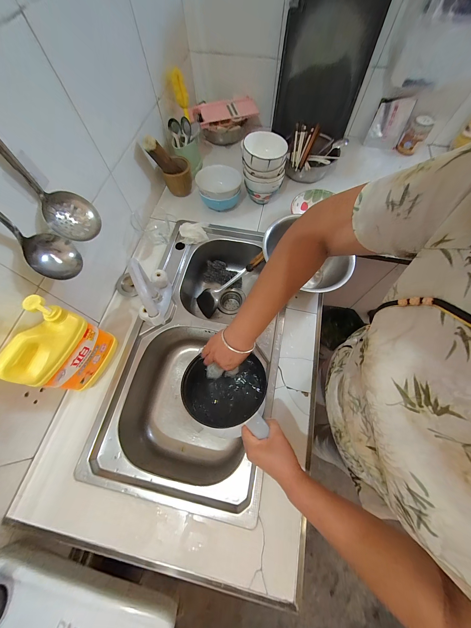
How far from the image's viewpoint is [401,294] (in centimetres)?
24.4

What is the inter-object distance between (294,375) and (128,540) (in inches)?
18.91

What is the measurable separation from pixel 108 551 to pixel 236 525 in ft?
0.83

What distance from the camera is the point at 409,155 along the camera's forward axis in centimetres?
86.0

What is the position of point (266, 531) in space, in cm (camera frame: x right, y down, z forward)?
(6.1, 43.1, 44.4)

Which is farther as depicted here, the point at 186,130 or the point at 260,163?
the point at 186,130

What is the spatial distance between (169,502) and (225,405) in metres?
0.23

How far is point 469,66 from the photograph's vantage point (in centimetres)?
64.4

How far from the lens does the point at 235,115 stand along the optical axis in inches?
33.59

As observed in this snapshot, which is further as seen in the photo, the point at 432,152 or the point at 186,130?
the point at 432,152

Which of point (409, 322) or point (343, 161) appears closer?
point (409, 322)

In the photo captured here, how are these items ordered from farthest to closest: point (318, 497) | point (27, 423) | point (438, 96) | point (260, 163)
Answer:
point (438, 96), point (260, 163), point (27, 423), point (318, 497)

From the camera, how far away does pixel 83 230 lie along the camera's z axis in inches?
18.37

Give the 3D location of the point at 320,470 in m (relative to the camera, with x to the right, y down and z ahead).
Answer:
(0.433, 0.792, 1.131)

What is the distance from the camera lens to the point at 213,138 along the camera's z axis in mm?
890

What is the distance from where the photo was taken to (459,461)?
18.8 cm

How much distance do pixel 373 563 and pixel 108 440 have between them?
53.0 centimetres

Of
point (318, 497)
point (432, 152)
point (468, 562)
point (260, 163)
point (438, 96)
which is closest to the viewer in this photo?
point (468, 562)

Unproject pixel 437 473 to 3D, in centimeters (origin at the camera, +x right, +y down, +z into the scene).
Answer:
(17.9, 14.2, 19.8)

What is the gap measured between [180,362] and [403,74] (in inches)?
44.18

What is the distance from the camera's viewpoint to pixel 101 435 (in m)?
0.53

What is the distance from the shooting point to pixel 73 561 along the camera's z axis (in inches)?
19.53

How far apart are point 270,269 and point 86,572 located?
28.62 inches
